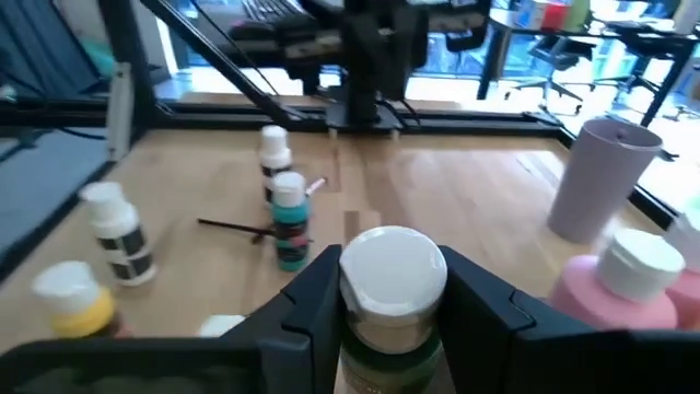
1. Considering only the white cap seen at (640,264) and the teal bottle seen at (290,200), is the white cap seen at (640,264) in the background or the foreground? Answer in JSON.
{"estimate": "the foreground"}
2. From the camera's view, does putting your hand on the left side of the teal bottle seen at (290,200) and pushing move the teal bottle seen at (290,200) toward the white cap seen at (640,264)? Answer in JSON.
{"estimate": "yes"}
3. Where, left or right, would the white cap seen at (640,264) be in a left-right mirrored copy of the picture? Answer in JSON.
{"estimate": "left"}
4. Rebuilding this photo as paper cutout layers, should the white cap seen at (640,264) be placed in front of the teal bottle seen at (290,200)? Answer in JSON.
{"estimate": "yes"}
